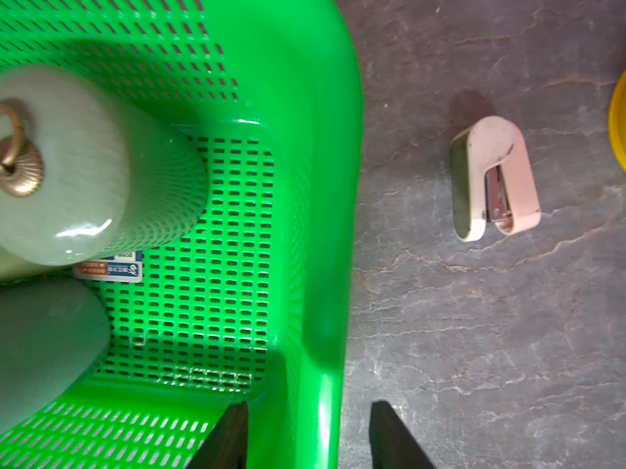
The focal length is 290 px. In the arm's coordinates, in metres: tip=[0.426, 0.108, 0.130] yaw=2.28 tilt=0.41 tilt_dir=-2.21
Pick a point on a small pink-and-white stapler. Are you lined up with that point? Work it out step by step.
Small pink-and-white stapler: pixel (493, 180)
Where the gripper would land: (310, 394)
Gap right in the picture ≈ 0.102 m
Gap up in the picture ≈ 0.088 m
Picture right, in the arm's axes = (cos(yaw), sin(yaw)) = (cos(2.28), sin(2.28)) = (-0.651, 0.759)
Picture up, in the arm's axes = (-sin(yaw), cos(yaw)) = (-0.759, -0.651)
Move = gap right * picture right + gap up * picture up = 0.102 * (-0.651, 0.759) + 0.088 * (-0.759, -0.651) = (-0.133, 0.020) m
Target = tip + move = (0.426, 0.108) + (-0.133, 0.020) = (0.293, 0.128) m
Distance to move = sqrt((-0.133)^2 + 0.020^2) = 0.134 m
Lined up (within 0.02 m)? 0.134 >= 0.02, so no
